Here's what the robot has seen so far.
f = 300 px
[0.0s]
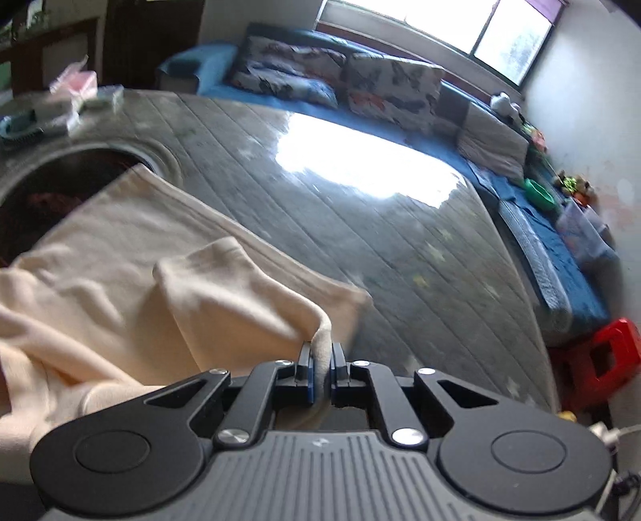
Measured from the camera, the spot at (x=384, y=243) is 31.1 centimetres away.
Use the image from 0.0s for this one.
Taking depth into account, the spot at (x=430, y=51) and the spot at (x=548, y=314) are 220.9 centimetres apart.
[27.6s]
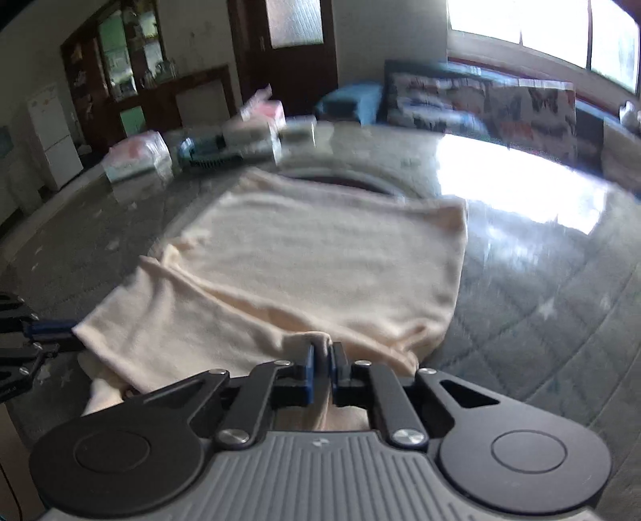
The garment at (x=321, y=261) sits 25.4 centimetres from the camera.
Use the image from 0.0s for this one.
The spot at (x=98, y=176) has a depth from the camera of 25.5 centimetres.
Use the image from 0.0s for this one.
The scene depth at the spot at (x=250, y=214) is 27.8 centimetres.
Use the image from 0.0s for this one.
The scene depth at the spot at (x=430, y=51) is 182.4 centimetres.
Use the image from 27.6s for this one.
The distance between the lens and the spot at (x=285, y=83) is 204.0 centimetres.
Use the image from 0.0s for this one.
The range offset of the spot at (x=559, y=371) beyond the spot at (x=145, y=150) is 91.1 centimetres.
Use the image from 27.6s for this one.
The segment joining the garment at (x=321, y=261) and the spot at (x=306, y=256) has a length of 1.4 centimetres.
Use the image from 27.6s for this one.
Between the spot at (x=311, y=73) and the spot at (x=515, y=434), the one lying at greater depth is the spot at (x=311, y=73).
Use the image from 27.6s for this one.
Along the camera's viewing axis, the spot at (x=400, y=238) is 26.7 centimetres out.
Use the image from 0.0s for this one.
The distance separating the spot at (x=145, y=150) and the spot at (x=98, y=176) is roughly 7.1 centimetres.
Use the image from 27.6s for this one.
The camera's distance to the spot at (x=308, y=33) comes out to 179.4 centimetres.
